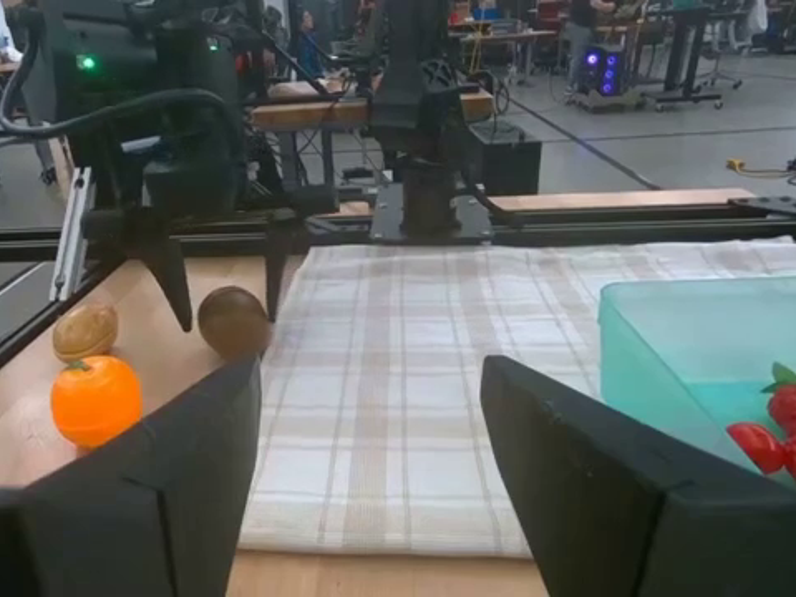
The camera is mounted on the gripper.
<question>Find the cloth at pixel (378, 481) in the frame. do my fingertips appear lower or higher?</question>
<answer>higher</answer>
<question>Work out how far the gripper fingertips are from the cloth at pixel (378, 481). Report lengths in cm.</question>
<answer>19.3</answer>
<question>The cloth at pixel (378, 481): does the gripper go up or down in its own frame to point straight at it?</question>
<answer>down</answer>
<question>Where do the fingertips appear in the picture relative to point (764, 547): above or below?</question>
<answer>above</answer>
